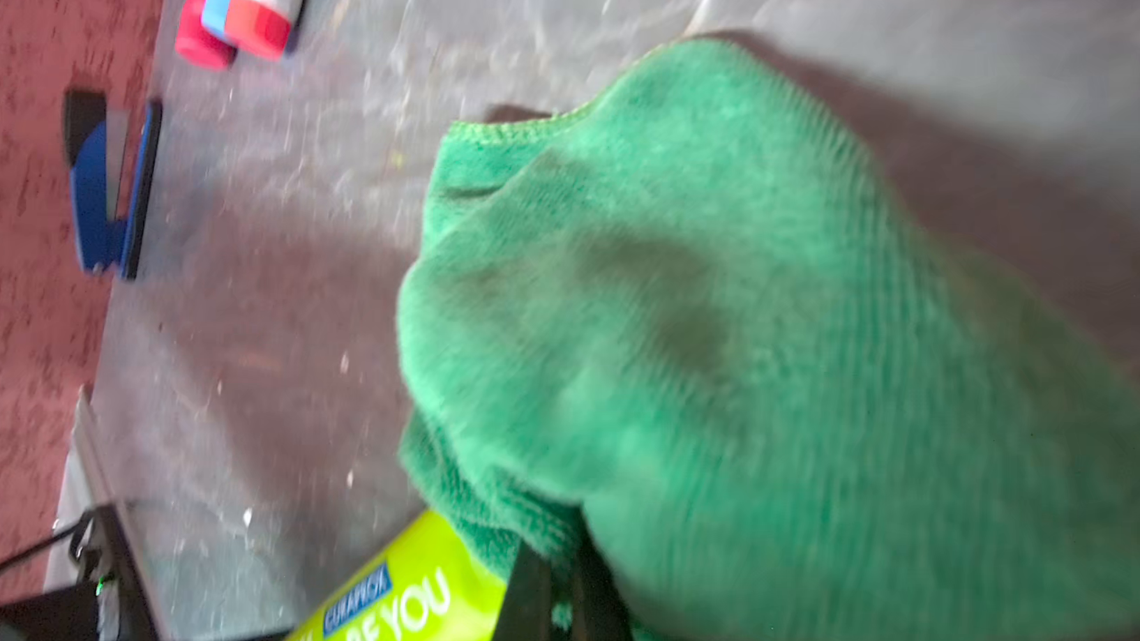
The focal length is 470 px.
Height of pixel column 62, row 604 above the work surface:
37mm
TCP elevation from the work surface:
25mm
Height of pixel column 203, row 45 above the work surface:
19mm
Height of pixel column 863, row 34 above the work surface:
0mm
